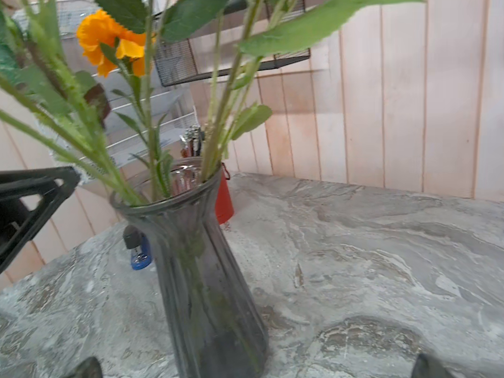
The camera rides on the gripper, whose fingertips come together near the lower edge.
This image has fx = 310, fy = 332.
Operator: Is the separation between the vase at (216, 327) and the tool tip below 52 centimetres?
Robot: Yep.
